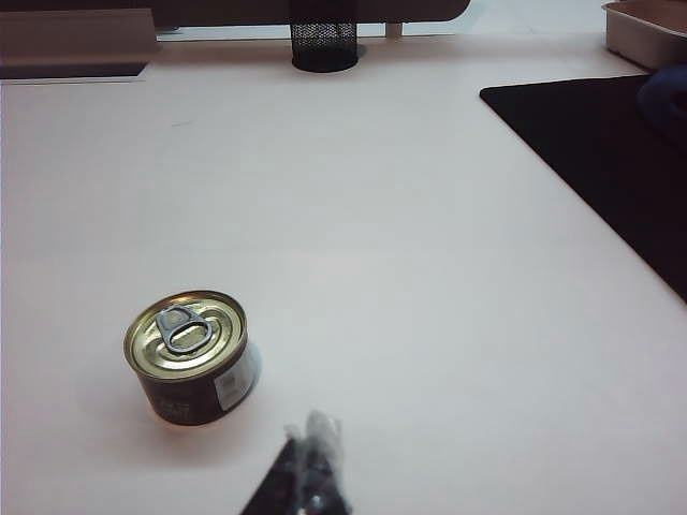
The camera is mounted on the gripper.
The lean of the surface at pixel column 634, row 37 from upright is 17°.
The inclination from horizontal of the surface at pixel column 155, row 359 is 2°.
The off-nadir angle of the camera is 50°.
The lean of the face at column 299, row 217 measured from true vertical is 90°.
